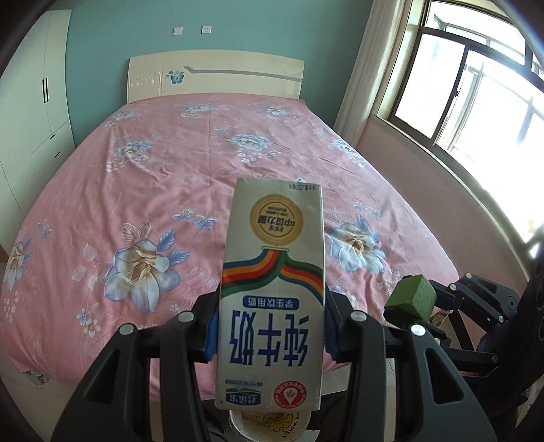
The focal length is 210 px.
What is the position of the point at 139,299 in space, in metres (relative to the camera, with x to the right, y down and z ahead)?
(-0.298, 0.163, 0.371)

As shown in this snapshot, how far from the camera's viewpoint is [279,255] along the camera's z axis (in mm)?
95

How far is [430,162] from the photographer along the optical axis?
123.3cm

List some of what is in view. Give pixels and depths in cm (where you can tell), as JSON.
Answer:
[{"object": "green sponge block", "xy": [411, 296], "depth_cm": 11.8}, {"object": "round container", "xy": [269, 427]}, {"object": "bright window", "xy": [483, 88]}, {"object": "white wardrobe", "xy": [31, 102]}, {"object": "milk carton", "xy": [272, 289], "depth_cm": 8.8}, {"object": "bed", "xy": [163, 163], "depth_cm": 74.3}]

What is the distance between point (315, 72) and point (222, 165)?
6.006 ft

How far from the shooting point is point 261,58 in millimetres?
1547

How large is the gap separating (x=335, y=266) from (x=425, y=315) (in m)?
0.43

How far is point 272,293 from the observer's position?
88 mm

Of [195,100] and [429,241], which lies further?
[195,100]

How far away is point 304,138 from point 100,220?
3.649ft

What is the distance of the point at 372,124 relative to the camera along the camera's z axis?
1.74m

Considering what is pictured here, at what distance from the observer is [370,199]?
81.3 centimetres

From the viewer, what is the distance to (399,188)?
157.1cm

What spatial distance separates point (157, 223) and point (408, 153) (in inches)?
71.38

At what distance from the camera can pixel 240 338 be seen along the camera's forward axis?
0.08m

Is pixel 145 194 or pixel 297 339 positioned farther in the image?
pixel 145 194

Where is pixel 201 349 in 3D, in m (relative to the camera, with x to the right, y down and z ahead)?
(-0.027, 0.045, 0.063)
